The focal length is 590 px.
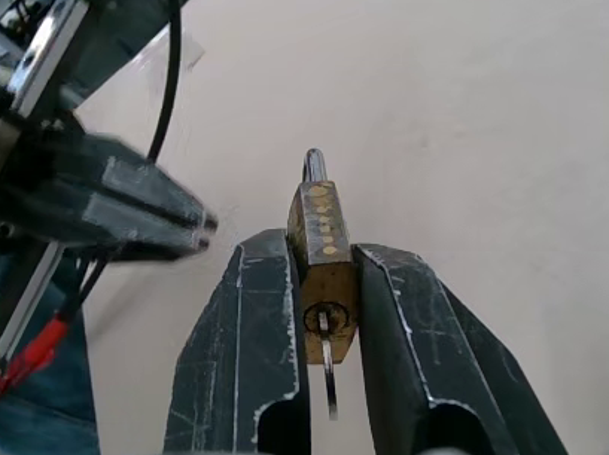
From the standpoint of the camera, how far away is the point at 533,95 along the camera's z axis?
253 millimetres

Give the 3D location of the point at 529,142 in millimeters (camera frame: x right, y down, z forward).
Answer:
(91, -35, 241)

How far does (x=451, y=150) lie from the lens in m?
0.262

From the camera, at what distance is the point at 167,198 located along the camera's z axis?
14.6 centimetres

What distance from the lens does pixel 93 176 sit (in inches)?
5.98

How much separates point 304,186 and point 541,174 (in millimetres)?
139

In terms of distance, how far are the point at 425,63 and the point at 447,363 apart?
26.2 centimetres

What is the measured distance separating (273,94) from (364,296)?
0.990 ft

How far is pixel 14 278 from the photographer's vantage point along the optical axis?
0.176m

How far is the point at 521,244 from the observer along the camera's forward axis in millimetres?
218

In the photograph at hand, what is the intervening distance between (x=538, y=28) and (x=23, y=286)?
24.2 cm

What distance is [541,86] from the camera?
0.254m

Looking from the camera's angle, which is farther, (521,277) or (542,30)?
(542,30)

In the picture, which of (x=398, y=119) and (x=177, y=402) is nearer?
(x=177, y=402)

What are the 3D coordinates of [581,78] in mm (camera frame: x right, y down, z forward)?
(113, -61, 244)

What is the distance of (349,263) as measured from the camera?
9.1cm

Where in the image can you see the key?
(328, 378)

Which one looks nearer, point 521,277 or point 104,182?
point 104,182
